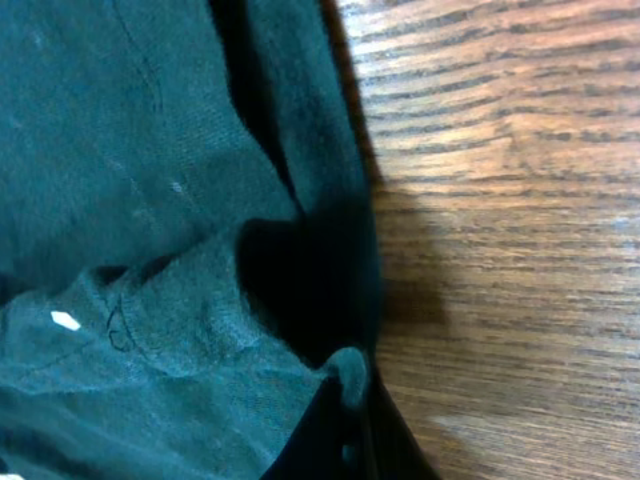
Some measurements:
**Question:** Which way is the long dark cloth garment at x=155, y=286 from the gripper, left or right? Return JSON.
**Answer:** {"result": "left"}

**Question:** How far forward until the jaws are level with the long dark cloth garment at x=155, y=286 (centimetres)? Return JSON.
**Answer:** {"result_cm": 1.0}

